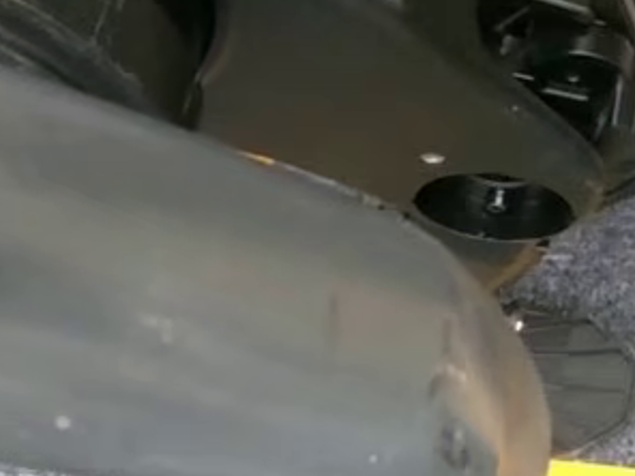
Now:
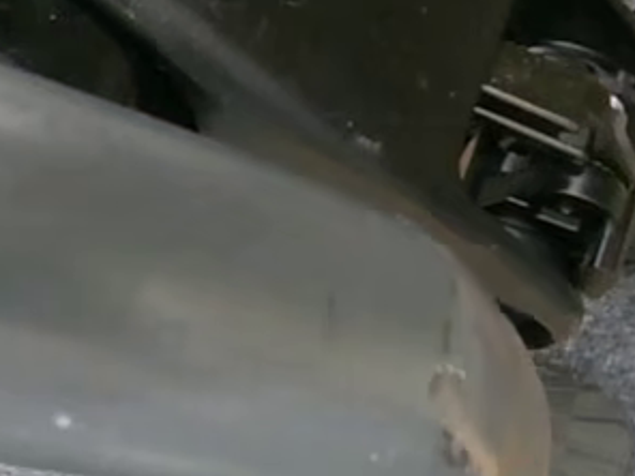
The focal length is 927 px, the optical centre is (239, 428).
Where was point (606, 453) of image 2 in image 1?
[606, 383]
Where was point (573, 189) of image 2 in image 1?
[581, 49]
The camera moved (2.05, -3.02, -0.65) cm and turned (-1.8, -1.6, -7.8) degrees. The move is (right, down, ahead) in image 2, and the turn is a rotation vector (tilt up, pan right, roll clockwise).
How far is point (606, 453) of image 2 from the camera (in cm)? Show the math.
Same point in image 1: (606, 383)
Lens distortion: small
Without the rotation = (606, 383) rotated by (1.8, 1.6, 7.8) degrees = (641, 406)
Parallax in y = 406 - 453 = -47 px
Pixels from centre = 406 - 428 = -22 px
Depth = (focal length * move down - pixels from centre * move ahead) / parallax = (927 * (-3.02) - (-22) * (-0.65)) / (-47) = (-2799.54 - 14.3) / (-47) = -2813.84 / (-47) = 59.9 cm
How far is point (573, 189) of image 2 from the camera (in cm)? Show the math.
Same point in image 1: (581, 49)
Lens distortion: small
Without the rotation = (581, 49) rotated by (1.8, 1.6, 7.8) degrees = (667, 63)
Parallax in y = 63 - 189 = -126 px
Pixels from centre = 63 - 428 = -365 px
Depth = (focal length * move down - pixels from centre * move ahead) / parallax = (927 * (-3.02) - (-365) * (-0.65)) / (-126) = (-2799.54 - 237.25) / (-126) = -3036.79 / (-126) = 24.1 cm
